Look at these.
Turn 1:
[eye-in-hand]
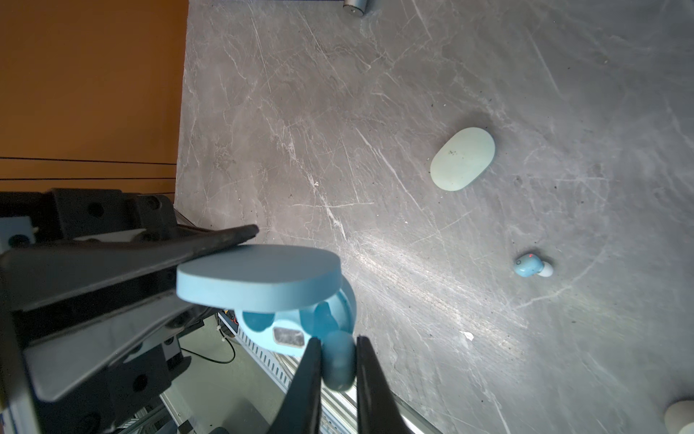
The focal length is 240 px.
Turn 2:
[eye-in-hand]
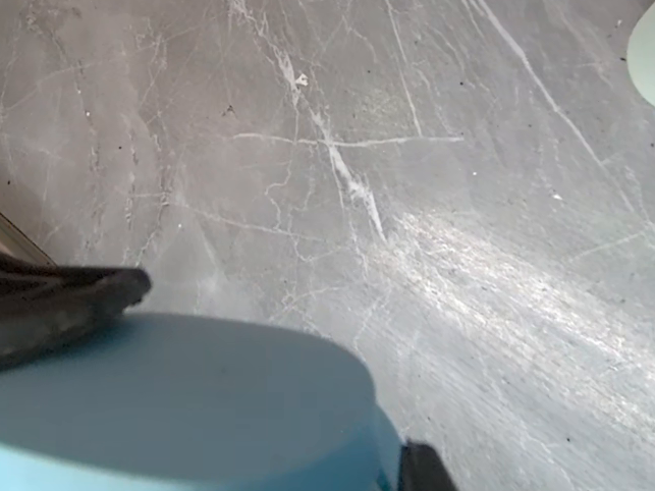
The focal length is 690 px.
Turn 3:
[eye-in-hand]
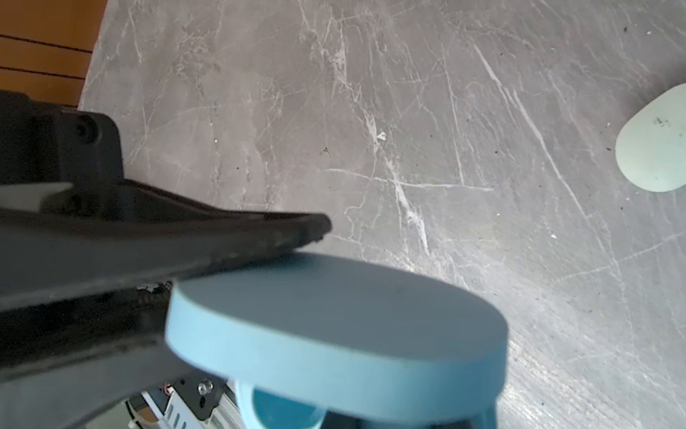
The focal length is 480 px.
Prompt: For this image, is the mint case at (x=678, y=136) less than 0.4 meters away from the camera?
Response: yes

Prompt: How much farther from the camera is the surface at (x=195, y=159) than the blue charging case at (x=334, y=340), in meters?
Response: 0.408 meters

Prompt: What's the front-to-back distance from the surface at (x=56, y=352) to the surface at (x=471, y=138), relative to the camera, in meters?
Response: 0.222 meters

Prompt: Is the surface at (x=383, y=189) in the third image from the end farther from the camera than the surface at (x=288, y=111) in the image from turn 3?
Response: no

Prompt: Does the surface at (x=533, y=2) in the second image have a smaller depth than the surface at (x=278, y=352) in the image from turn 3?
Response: no

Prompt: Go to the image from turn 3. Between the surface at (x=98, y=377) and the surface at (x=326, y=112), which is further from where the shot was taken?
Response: the surface at (x=326, y=112)

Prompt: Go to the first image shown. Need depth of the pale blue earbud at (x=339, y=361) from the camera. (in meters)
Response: 0.083 meters

